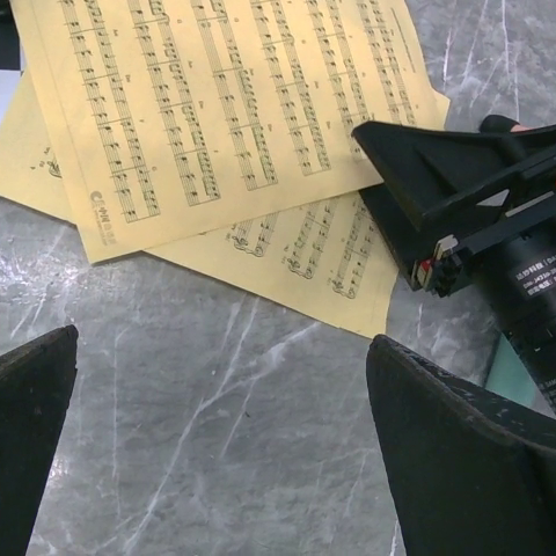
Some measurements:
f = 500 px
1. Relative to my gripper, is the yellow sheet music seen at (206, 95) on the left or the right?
Left.
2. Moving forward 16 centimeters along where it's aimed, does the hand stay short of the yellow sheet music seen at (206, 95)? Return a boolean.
True
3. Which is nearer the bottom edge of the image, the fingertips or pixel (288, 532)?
Pixel (288, 532).
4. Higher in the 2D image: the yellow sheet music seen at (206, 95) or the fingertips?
The yellow sheet music seen at (206, 95).
